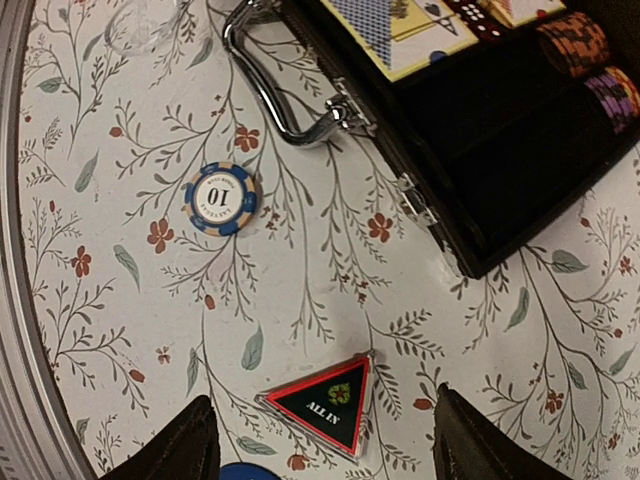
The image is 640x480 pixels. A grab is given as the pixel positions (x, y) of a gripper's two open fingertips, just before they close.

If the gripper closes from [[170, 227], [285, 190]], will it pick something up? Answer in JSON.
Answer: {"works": true}

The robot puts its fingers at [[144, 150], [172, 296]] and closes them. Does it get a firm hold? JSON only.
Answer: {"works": false, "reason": "misses"}

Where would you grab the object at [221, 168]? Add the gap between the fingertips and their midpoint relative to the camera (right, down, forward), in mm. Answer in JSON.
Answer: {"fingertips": [[194, 249], [251, 151]], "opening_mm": 62, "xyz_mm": [-53, -20, 178]}

